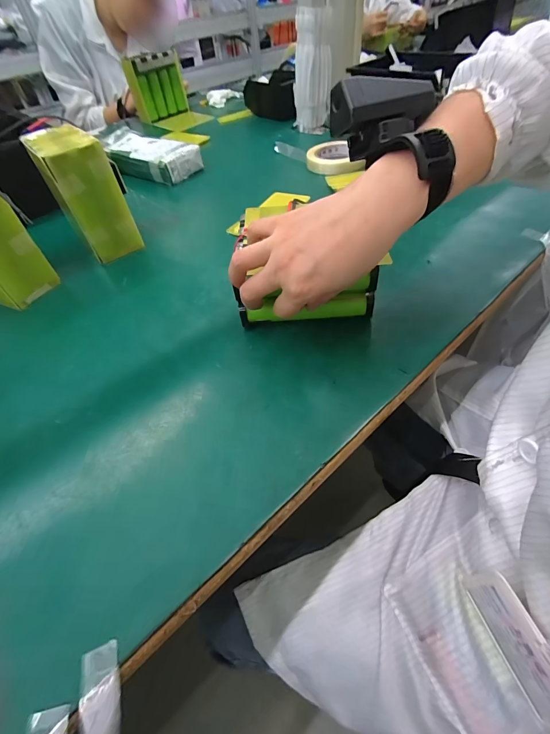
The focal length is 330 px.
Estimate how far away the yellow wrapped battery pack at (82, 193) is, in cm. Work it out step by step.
Endpoints: (51, 127), (128, 255)
True size ≈ 22.1 cm
Size in pixels = sqrt((128 - 51)^2 + (255 - 127)^2) = 149 px
Distance = focal length * true size / size in pixels = 330 * 22.1 / 149 = 48.9 cm
